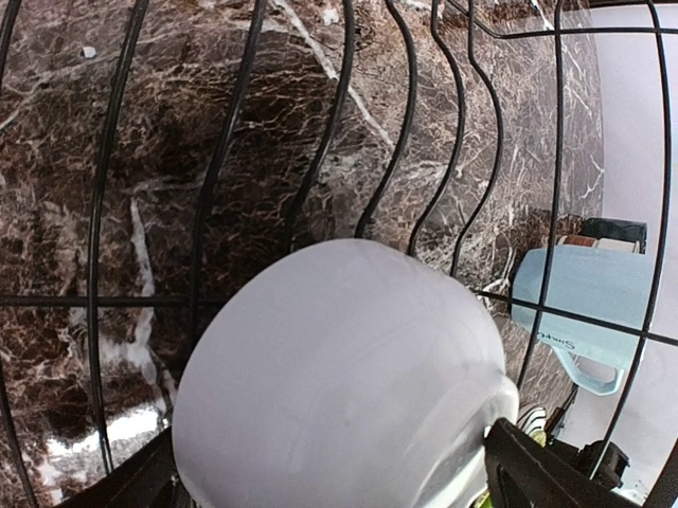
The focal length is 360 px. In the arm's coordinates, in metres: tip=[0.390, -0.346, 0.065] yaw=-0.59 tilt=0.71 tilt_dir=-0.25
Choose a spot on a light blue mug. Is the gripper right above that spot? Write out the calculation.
Light blue mug: pixel (596, 283)
Where the gripper would land: (338, 447)
Error right in the picture ≈ 0.201 m
Error up in the picture ≈ 0.011 m
Picture right, in the arm's axes = (cos(yaw), sin(yaw)) = (cos(-0.59), sin(-0.59)) = (0.831, -0.556)
Picture up, in the arm's axes = (-sin(yaw), cos(yaw)) = (0.556, 0.831)
Move = error right * picture right + error up * picture up = 0.201 * (0.831, -0.556) + 0.011 * (0.556, 0.831) = (0.173, -0.103) m
New position = tip + move = (0.390, -0.346) + (0.173, -0.103) = (0.563, -0.449) m
Length of the move = sqrt(0.173^2 + (-0.103)^2) = 0.201 m
Lined up (within 0.02 m)? 0.201 >= 0.02, so no
